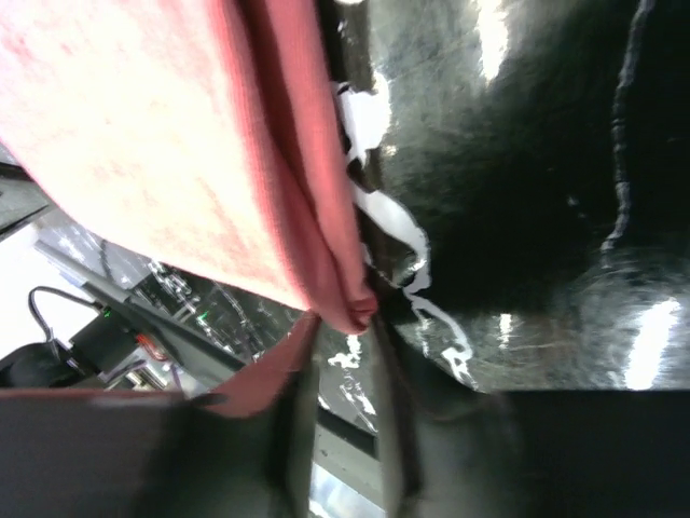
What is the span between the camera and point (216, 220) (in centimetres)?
14.2

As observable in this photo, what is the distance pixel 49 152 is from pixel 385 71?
0.596 feet

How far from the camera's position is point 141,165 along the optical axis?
0.485 ft

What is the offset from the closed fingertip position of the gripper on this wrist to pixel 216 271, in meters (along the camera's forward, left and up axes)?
(0.016, 0.050, 0.016)

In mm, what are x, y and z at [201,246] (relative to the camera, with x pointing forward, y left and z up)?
(160, 56, 6)

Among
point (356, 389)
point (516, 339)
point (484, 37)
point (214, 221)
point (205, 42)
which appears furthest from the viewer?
point (356, 389)

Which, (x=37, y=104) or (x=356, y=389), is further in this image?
(x=356, y=389)

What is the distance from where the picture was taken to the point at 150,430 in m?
0.03

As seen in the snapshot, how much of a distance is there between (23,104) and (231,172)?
0.407ft

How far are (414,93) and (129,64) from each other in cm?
8.1

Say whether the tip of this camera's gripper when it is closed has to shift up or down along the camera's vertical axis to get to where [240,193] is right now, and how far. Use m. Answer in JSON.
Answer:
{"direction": "up", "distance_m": 0.040}

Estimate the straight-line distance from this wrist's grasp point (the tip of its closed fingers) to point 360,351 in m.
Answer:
0.04

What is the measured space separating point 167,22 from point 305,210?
53mm

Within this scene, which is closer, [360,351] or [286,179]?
[286,179]

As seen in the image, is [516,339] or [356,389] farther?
[356,389]

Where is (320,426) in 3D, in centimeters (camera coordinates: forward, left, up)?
(31.2, 2.1, -12.1)

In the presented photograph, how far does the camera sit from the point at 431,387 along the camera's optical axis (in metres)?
0.08

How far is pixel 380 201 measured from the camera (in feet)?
0.36

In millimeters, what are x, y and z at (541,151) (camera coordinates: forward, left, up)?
(74, -34, 20)

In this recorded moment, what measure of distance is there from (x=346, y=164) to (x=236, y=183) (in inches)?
1.35

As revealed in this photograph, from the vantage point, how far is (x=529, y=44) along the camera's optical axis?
0.06 metres

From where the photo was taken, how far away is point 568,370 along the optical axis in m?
0.11

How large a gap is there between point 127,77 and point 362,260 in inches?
3.36

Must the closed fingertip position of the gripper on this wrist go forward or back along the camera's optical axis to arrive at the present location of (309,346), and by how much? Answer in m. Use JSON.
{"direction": "back", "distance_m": 0.041}

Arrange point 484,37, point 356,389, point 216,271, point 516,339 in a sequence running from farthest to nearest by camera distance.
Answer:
point 356,389
point 216,271
point 516,339
point 484,37

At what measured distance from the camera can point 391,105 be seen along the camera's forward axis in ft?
0.28

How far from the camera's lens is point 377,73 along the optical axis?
0.08m
